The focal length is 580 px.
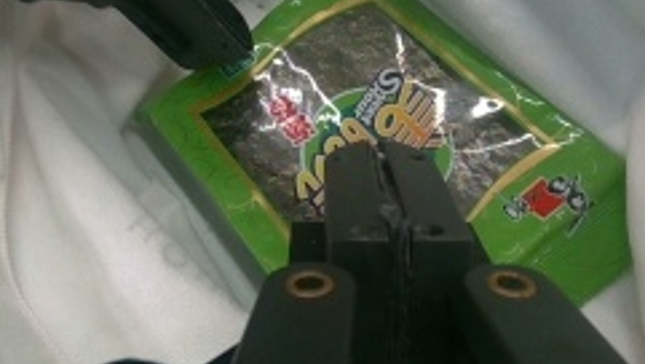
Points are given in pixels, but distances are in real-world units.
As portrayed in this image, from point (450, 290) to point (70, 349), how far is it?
128 millimetres

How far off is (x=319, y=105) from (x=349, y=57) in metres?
0.02

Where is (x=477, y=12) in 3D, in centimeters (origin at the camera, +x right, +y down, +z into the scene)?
(5.1, -5.6, 18.9)

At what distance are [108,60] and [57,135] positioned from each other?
0.141 feet

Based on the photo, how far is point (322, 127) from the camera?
0.654 feet

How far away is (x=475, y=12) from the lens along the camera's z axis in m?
0.19

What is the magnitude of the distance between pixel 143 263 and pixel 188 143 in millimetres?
50

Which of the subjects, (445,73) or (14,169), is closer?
(14,169)

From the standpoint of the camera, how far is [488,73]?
0.653 ft

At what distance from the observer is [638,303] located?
17.8 cm

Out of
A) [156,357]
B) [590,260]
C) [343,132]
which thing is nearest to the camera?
[156,357]

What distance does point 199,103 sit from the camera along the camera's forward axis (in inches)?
8.10

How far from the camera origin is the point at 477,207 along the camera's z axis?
178mm

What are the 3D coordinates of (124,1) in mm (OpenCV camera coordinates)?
(-57, -52, 166)

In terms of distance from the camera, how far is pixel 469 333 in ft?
0.23

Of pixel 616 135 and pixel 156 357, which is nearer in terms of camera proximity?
pixel 156 357

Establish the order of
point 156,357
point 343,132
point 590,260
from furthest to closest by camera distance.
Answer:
point 343,132 → point 590,260 → point 156,357

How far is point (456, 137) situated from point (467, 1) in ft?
0.15

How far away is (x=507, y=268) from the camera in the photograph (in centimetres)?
7.6

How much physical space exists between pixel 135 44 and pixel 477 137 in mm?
127

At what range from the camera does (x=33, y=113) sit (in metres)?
0.18

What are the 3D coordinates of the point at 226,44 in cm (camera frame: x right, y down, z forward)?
(-3.1, -4.5, 18.8)

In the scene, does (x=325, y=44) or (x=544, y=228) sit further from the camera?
(x=325, y=44)
